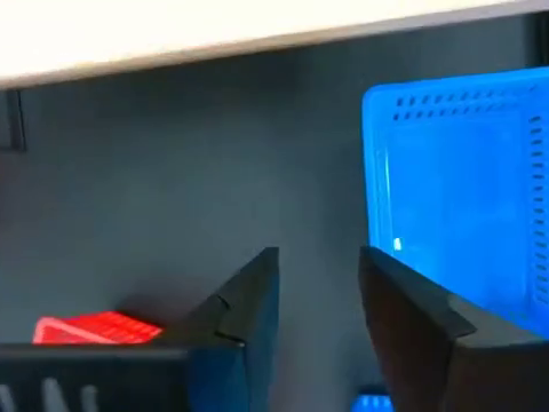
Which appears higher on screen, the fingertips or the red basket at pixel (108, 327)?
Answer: the fingertips
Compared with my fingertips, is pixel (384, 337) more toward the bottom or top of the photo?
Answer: bottom
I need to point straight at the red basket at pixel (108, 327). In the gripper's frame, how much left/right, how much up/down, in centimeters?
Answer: 14.6 cm to the left, 12.4 cm down
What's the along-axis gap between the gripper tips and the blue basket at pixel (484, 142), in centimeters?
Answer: 15.6 cm
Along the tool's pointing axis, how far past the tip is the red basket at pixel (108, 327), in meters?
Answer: 0.127 m
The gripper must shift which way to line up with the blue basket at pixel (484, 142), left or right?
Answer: right
